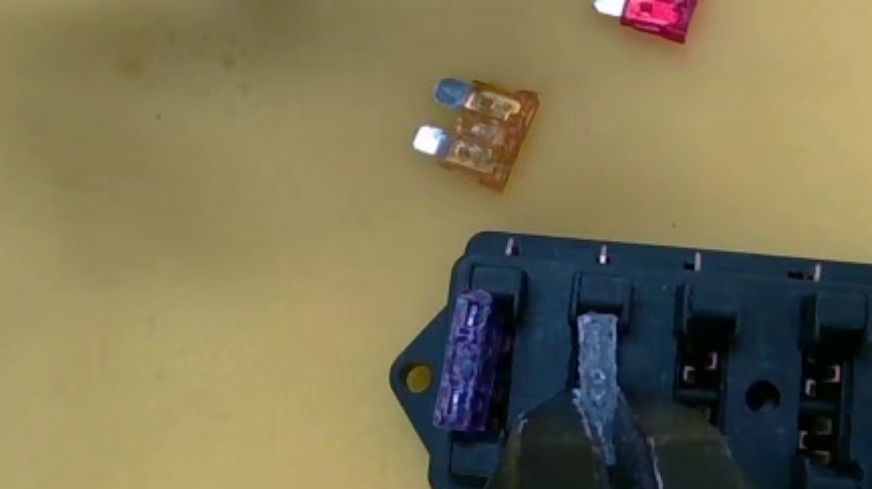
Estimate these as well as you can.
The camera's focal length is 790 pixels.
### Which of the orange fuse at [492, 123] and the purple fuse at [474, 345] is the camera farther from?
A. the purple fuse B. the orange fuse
B. the orange fuse

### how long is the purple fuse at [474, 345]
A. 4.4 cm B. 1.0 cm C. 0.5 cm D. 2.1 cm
D. 2.1 cm

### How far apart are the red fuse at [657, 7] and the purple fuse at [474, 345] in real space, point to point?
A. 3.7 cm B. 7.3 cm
B. 7.3 cm

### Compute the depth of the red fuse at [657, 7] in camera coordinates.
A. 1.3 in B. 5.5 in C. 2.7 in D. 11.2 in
B. 5.5 in

